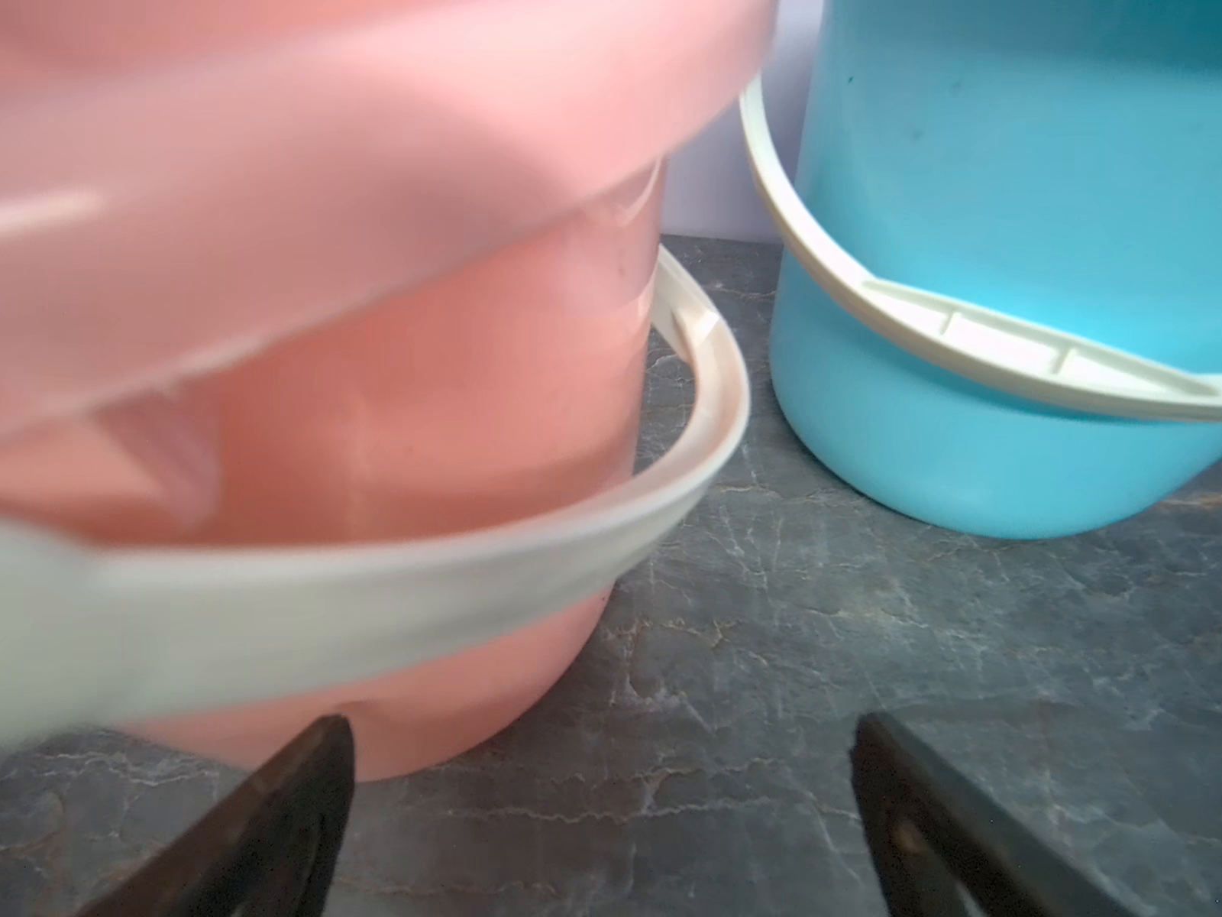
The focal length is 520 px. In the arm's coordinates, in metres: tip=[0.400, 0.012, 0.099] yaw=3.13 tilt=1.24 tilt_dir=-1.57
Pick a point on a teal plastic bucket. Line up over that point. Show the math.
Teal plastic bucket: pixel (1061, 160)
Going straight down, the gripper lands at: (597, 840)
Gap right in the image ≈ 0.106 m
Gap up in the image ≈ 0.092 m
Image right, in the arm's axes = (cos(yaw), sin(yaw)) = (cos(3.13), sin(3.13)) = (-1.000, 0.012)
Image up, in the arm's axes = (-sin(yaw), cos(yaw)) = (-0.012, -1.000)
Move = gap right × image right + gap up × image up = 0.106 × (-1.000, 0.012) + 0.092 × (-0.012, -1.000) = (-0.107, -0.091) m
Goal = tip + move = (0.400, 0.012) + (-0.107, -0.091) = (0.293, -0.079) m
Length of the move = √((-0.107)² + (-0.091)²) = 0.140 m
Lined up before the move (within 0.02 m)? 0.140 ≥ 0.02, so no
